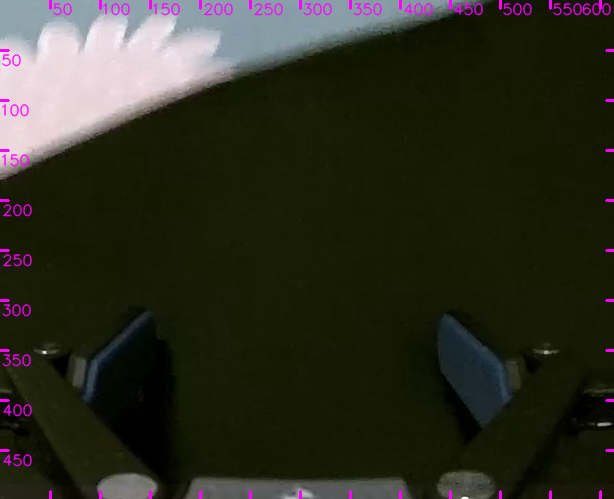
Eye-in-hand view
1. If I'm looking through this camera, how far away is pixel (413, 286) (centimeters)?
17.7
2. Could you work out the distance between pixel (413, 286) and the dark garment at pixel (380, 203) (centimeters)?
3.2
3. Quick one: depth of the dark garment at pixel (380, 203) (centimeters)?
19.1
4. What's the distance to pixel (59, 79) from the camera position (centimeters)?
22.9
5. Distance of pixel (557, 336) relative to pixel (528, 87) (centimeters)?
11.4
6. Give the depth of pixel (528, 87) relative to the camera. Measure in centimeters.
22.7
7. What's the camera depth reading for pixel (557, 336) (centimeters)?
16.8
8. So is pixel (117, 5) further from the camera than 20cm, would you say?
yes
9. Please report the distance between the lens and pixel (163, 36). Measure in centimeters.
24.7
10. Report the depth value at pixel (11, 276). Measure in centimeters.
16.7
